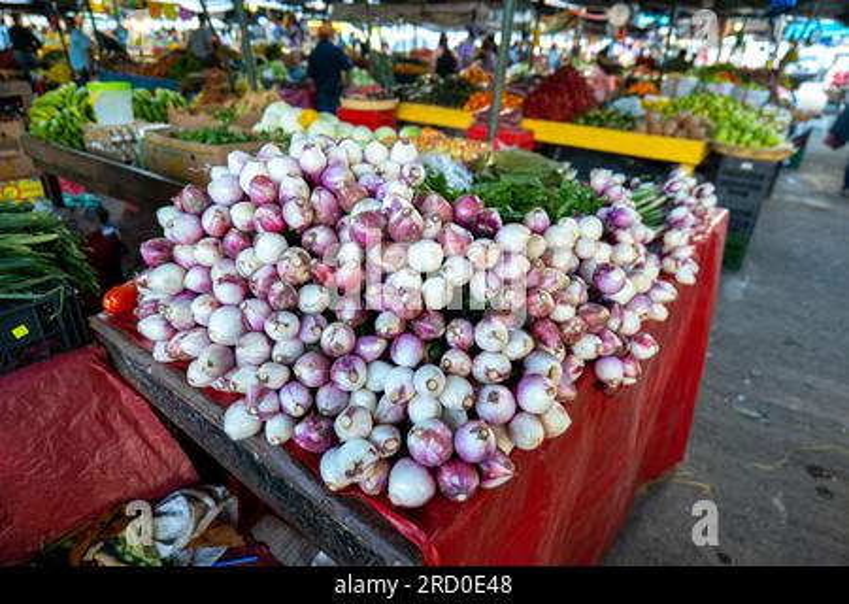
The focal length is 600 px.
**When you look at this picture and think about how far things are from the camera, which would you say is nearer, the black plastic crate near [742, 174] or the bunch of onions near [387, 323]?**
bunch of onions

**When you look at this picture and think about how far things are from the camera, which would you say is nearer, the cardboard box near [185, 155] or the banana bunch near [63, 116]?**
cardboard box

**Guess how far the stacked produce crate near [742, 199] is from the lens. Give it in feet.**
13.0

**Before I do anything, I need to know how wide the banana bunch near [63, 116] is. Give it in feet.**
1.0

